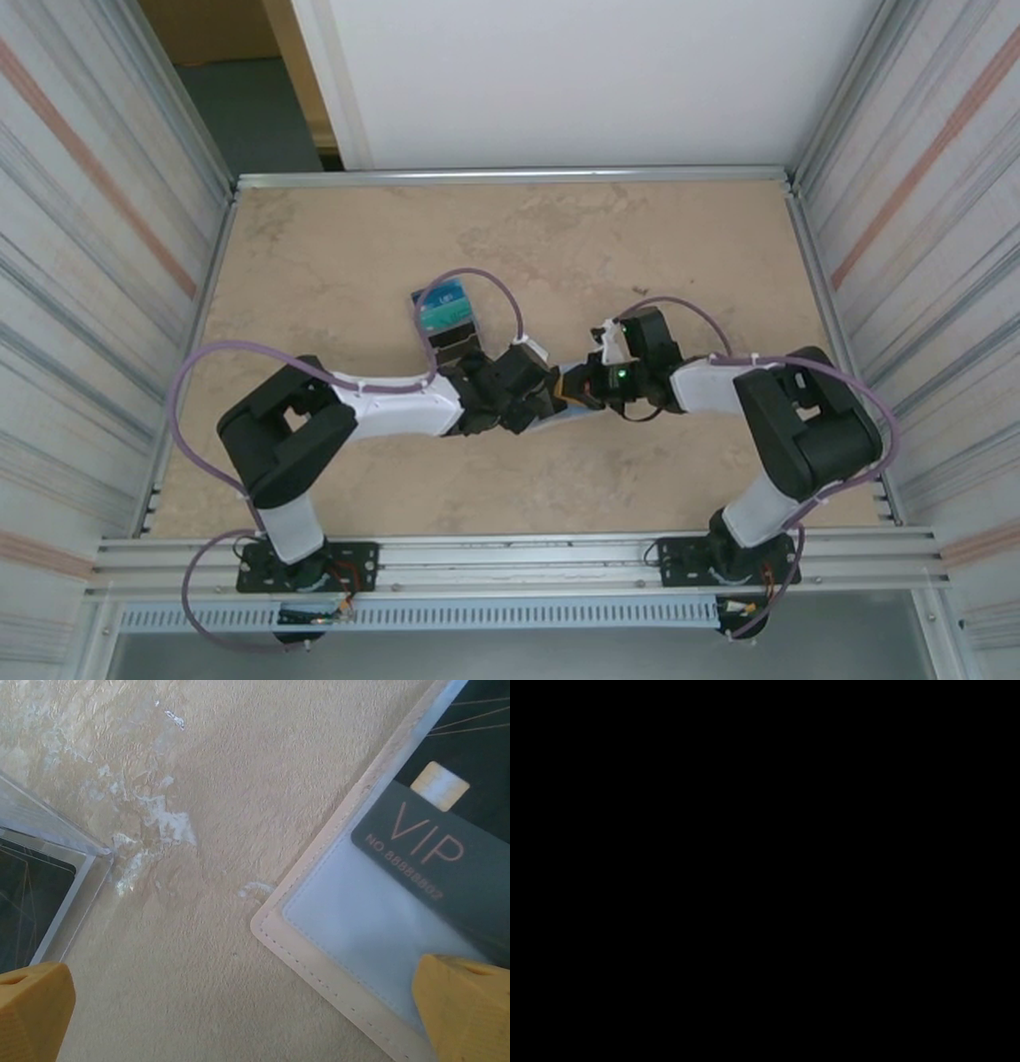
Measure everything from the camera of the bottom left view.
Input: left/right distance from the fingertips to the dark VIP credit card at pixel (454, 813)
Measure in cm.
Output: Right 6.0 centimetres.
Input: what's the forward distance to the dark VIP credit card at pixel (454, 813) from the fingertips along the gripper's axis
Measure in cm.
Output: Roughly 2.2 centimetres.
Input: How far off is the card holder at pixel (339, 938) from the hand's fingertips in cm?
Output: Roughly 3.2 centimetres.
